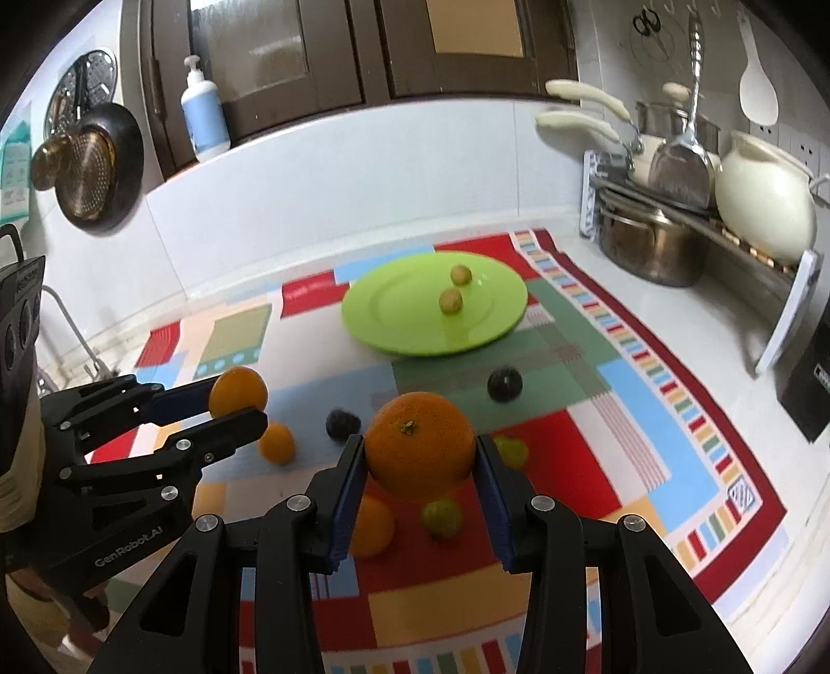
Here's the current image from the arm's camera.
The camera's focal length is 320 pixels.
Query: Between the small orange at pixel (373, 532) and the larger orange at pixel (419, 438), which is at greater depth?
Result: the small orange
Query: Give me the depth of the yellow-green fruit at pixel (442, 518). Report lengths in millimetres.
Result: about 174 mm
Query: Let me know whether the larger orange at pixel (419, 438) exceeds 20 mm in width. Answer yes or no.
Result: yes
